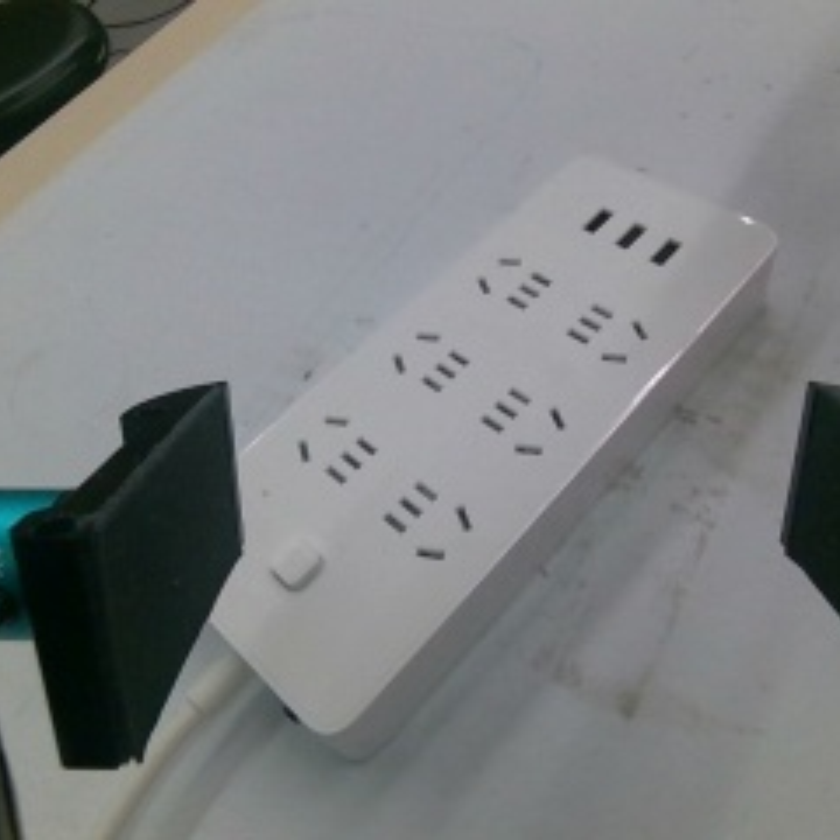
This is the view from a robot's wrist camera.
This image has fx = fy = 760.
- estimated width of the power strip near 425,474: 3 inches.
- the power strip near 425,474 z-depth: 9 inches.
